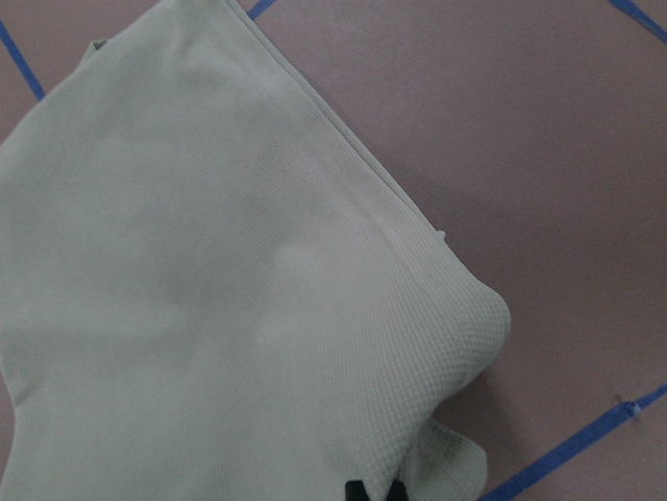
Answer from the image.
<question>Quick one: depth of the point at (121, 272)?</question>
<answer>35.4cm</answer>
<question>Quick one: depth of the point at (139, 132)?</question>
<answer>38.9cm</answer>
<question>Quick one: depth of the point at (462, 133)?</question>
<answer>34.1cm</answer>
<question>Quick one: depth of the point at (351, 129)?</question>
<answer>36.1cm</answer>
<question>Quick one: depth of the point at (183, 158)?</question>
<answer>36.7cm</answer>
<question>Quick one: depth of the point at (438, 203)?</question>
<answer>33.7cm</answer>
